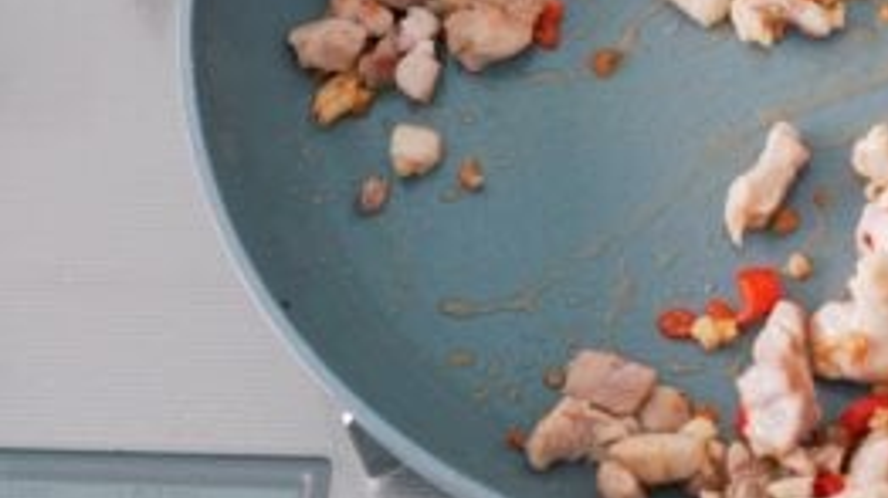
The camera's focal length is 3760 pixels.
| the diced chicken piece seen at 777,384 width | 0.017 m. |
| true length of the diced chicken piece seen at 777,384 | 0.035 m. |
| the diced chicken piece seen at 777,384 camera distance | 0.861 m. |
